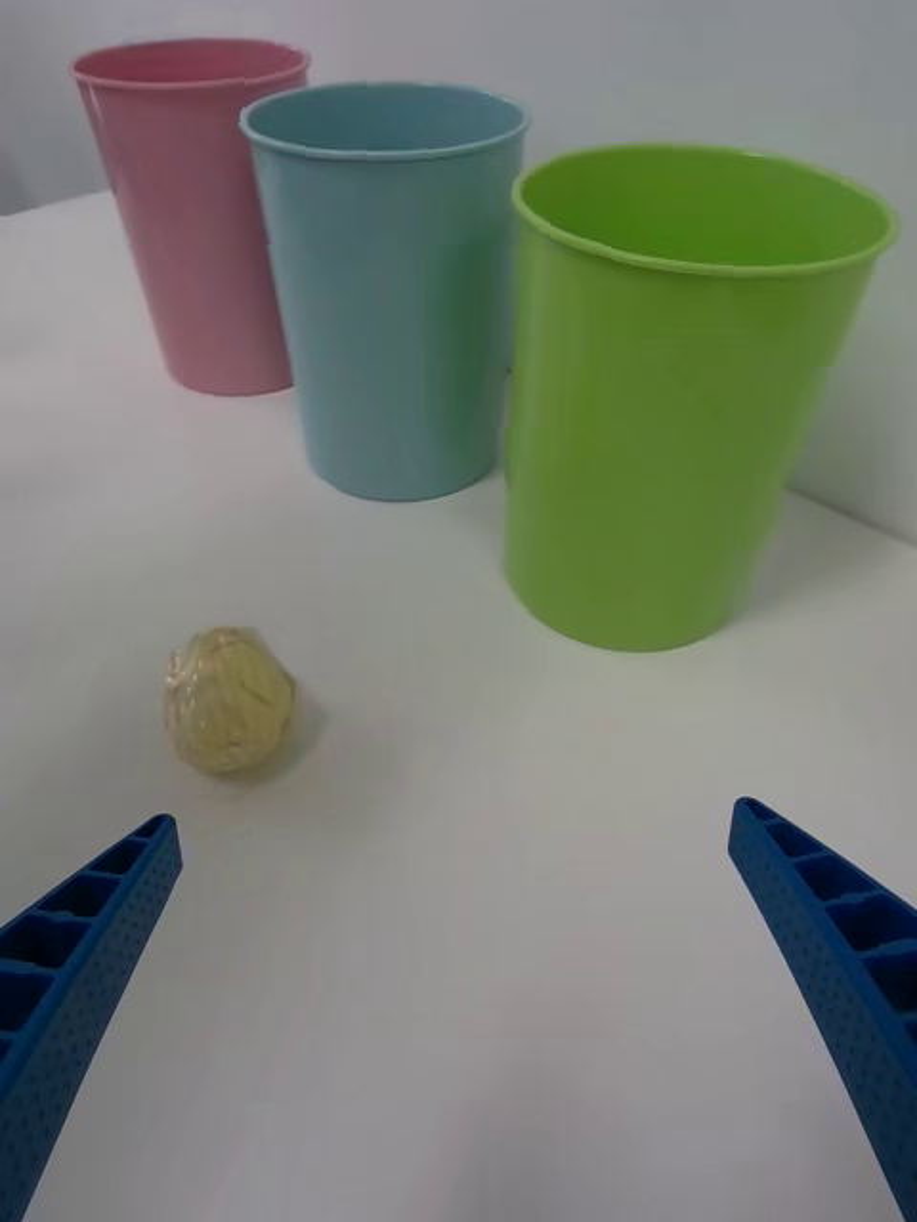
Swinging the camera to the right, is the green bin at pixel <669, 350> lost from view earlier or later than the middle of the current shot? later
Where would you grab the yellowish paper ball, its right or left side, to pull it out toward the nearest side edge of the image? left
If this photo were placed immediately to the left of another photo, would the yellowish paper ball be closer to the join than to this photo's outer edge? no
